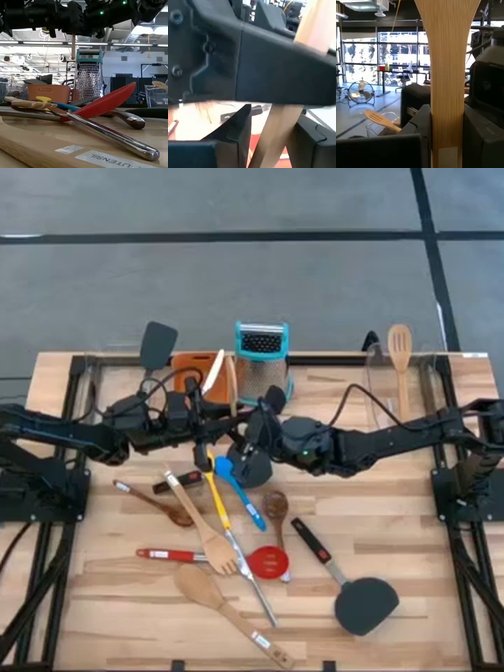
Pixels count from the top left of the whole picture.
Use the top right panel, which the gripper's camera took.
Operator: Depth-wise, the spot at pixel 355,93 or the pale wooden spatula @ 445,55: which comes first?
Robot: The pale wooden spatula @ 445,55.
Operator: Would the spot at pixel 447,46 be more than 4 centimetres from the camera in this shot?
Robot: Yes.
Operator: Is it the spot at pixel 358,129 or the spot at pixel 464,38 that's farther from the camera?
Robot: The spot at pixel 358,129.
